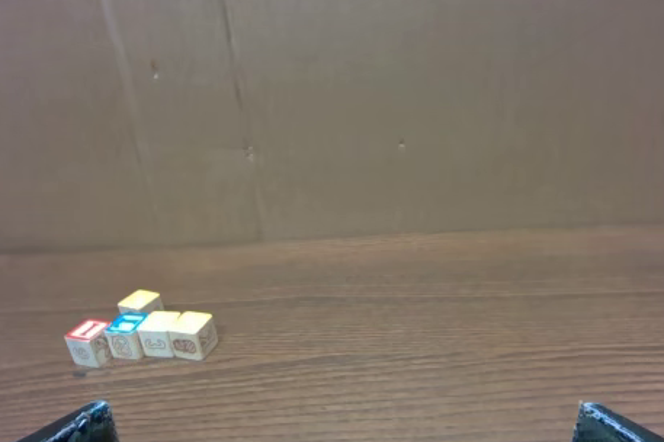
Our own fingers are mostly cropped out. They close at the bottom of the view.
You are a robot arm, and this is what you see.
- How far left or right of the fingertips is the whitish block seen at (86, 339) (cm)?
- 22.7cm to the left, roughly.
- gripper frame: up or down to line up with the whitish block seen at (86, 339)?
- It's down in the gripper's frame.
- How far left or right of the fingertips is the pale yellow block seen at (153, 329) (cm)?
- 17.0cm to the left, roughly.
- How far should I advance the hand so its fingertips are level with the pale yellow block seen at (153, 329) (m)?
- Approx. 0.281m.
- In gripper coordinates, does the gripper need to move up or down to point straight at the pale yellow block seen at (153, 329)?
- It's down.
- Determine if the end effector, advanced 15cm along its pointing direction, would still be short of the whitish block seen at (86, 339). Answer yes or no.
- yes
